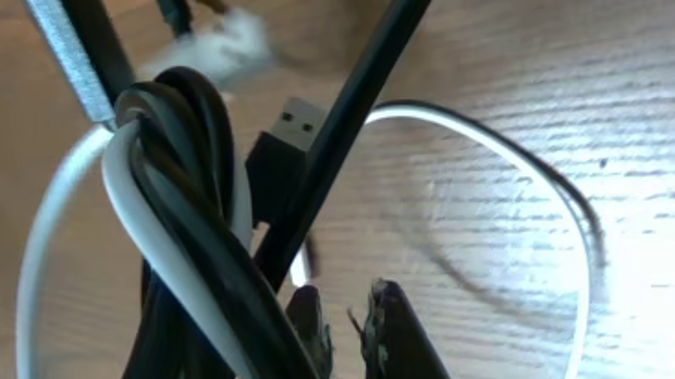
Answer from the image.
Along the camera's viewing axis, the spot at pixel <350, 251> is 21.4 centimeters out.
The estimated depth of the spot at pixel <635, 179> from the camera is 15.0 centimeters.
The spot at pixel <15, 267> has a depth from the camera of 37.5 centimeters.
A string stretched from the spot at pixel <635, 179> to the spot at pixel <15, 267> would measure 35.9 centimeters.
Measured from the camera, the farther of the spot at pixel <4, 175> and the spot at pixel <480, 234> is the spot at pixel <4, 175>.
